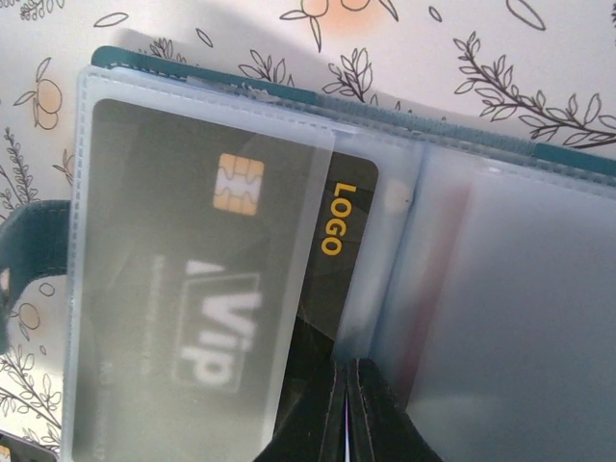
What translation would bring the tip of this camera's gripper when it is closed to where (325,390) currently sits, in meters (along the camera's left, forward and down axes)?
(0.007, -0.019, -0.005)

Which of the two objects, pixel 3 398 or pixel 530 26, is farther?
pixel 3 398

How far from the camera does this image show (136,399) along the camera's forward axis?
0.315 feet

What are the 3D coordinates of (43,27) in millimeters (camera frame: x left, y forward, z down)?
(70, 117, -55)

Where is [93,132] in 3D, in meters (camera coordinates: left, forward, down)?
(0.039, 0.080, -0.018)

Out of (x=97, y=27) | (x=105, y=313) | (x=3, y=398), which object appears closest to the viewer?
(x=105, y=313)

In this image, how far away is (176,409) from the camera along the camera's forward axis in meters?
0.10

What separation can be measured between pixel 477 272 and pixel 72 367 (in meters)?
0.09

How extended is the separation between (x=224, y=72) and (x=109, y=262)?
0.05 meters

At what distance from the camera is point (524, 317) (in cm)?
7.3

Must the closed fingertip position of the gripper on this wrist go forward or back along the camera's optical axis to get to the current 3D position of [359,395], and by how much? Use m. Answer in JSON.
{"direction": "back", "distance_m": 0.020}

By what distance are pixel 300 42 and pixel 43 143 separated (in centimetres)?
8.3

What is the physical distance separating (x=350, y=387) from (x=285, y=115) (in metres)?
0.05

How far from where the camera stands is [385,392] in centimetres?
7.3

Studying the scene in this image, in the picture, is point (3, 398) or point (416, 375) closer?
point (416, 375)

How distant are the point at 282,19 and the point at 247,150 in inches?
1.31

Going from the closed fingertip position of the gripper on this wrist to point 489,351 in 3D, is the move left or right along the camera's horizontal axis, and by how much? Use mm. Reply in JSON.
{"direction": "right", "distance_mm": 25}

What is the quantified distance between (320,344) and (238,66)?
65mm

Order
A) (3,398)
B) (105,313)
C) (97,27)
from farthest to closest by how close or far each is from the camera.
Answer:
(3,398) → (97,27) → (105,313)

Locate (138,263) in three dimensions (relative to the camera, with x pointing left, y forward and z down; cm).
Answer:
(3.4, 8.6, 0.7)

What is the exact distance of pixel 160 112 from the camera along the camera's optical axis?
0.08 m

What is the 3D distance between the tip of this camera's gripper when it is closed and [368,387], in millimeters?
19

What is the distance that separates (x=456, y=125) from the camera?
0.08 m

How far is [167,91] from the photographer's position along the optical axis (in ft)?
0.26

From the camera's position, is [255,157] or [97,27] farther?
[97,27]

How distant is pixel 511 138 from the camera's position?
0.08 m

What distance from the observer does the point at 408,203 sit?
0.263 ft
